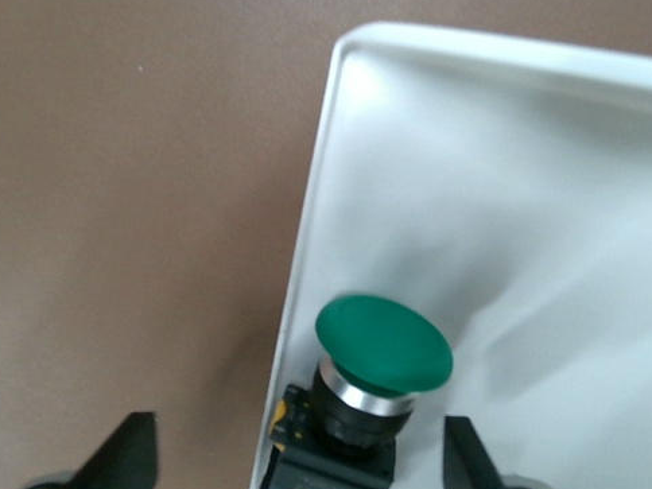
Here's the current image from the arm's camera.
Input: the move, not forward, that aims the claw at the green-capped button at column 383, row 345?
A) 28 millimetres to the left and 17 millimetres up
B) 28 millimetres to the right and 17 millimetres up
Output: B
